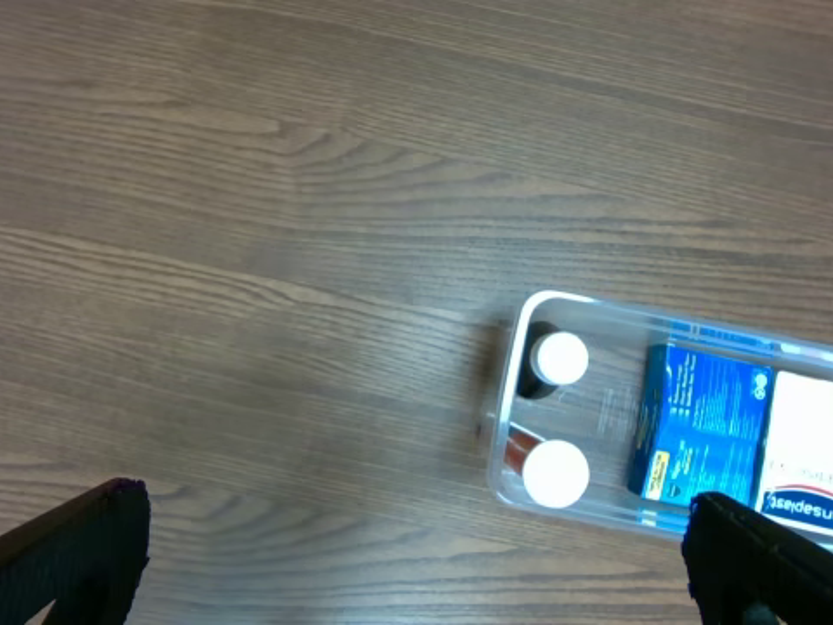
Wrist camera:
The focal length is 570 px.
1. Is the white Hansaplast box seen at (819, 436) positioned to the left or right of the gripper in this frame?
right
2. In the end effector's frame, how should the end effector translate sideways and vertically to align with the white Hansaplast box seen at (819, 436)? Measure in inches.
11.5 to the right, 7.3 down
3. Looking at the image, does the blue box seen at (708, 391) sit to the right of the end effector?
yes
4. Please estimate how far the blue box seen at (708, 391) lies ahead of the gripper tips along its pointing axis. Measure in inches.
10.7
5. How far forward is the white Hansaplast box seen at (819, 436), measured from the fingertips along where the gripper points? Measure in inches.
10.0
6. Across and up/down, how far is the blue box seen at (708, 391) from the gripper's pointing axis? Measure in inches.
8.4 to the right, 6.2 down
